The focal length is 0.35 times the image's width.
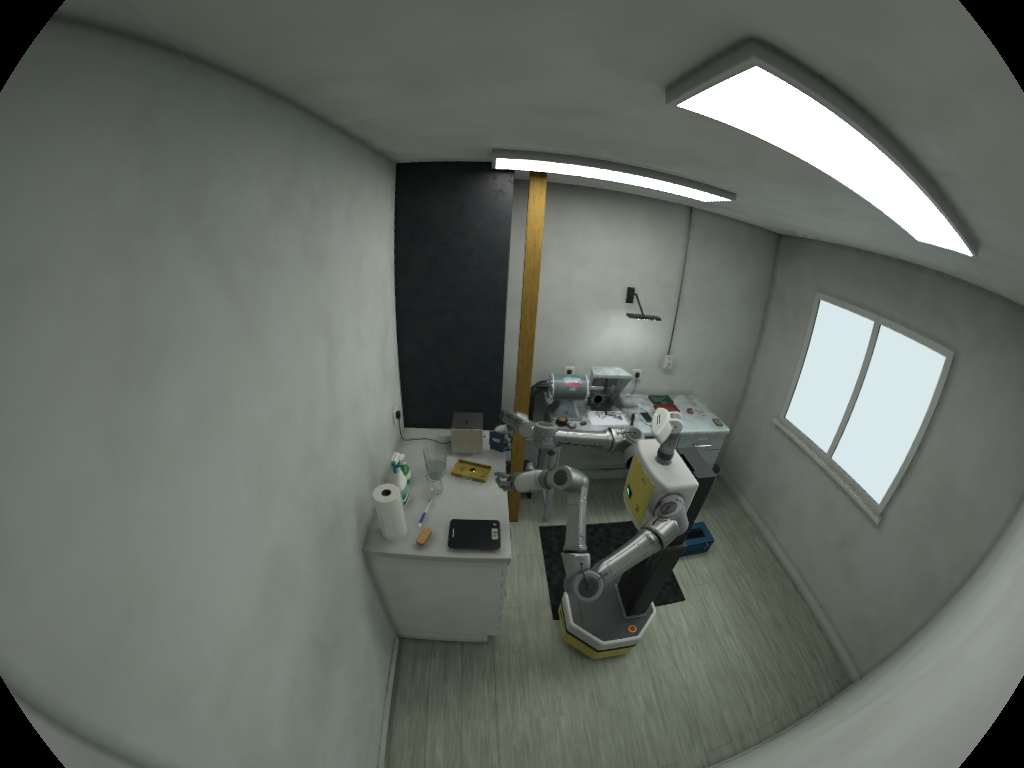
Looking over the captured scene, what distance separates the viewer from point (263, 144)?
508mm

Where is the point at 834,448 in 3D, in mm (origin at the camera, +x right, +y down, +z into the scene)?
(2265, 453, 1737)

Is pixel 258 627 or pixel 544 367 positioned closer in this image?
pixel 258 627

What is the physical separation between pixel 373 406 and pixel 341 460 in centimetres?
42.2

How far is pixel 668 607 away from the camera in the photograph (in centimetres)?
189.4

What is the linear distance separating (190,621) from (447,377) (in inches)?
69.55

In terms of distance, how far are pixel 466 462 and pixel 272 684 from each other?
56.68 inches

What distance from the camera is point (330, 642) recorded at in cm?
84.6

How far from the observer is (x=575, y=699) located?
4.463 ft

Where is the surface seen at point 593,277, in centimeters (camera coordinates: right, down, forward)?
(58.0, -75.8, 240.8)

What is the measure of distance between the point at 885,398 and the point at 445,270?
279.6 cm

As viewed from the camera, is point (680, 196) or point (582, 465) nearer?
point (680, 196)

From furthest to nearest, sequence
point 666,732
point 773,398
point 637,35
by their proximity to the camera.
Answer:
point 773,398 > point 666,732 > point 637,35

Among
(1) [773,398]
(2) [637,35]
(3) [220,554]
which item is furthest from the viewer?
(1) [773,398]

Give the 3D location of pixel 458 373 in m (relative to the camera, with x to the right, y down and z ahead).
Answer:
(-0.307, -0.060, 2.020)

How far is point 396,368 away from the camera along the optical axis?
76.31 inches

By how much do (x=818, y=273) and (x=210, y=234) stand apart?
3.26m

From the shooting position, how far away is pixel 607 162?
1288mm

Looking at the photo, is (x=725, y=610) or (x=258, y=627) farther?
(x=725, y=610)

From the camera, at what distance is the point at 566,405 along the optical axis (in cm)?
235.3

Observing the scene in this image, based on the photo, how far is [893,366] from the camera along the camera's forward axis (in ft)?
4.15

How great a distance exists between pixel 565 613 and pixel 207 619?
1.82 metres

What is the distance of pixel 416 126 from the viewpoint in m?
0.92
